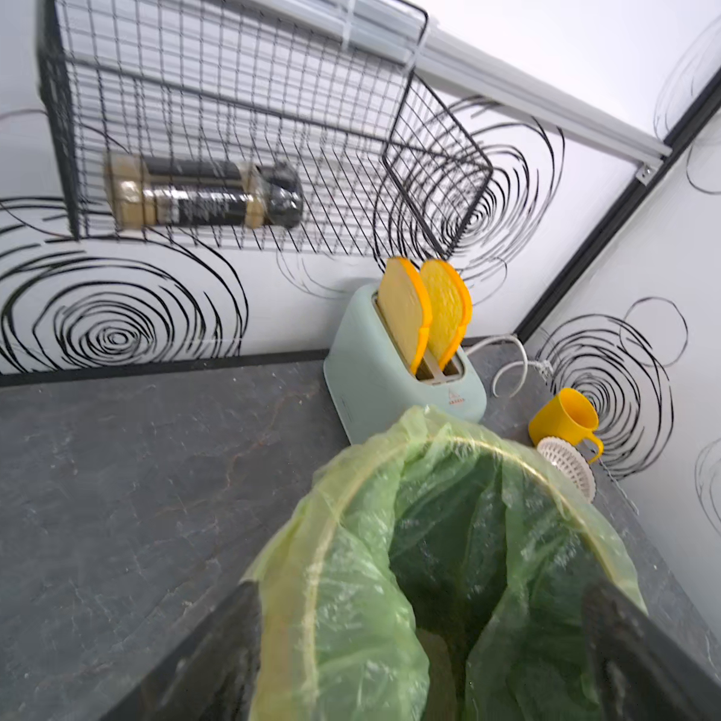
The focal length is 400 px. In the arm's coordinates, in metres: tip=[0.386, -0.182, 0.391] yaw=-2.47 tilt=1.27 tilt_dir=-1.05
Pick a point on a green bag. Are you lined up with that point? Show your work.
Green bag: at (443, 548)
Spot straight below the gripper: (298, 680)
Offset right in the image: about 0.140 m
Offset up in the image: about 0.117 m
Image right, in the arm's axes = (cos(yaw), sin(yaw)) = (cos(-2.47), sin(-2.47)) = (-0.783, -0.622)
Image up, in the arm's axes = (-sin(yaw), cos(yaw)) = (0.622, -0.783)
Move = offset right * image right + offset up * image up = 0.140 * (-0.783, -0.622) + 0.117 * (0.622, -0.783) = (-0.037, -0.179) m
Goal = tip + move = (0.386, -0.182) + (-0.037, -0.179) = (0.349, -0.361) m
Distance to move = sqrt((-0.037)^2 + (-0.179)^2) = 0.183 m
Lined up (within 0.02 m)? 0.183 >= 0.02, so no
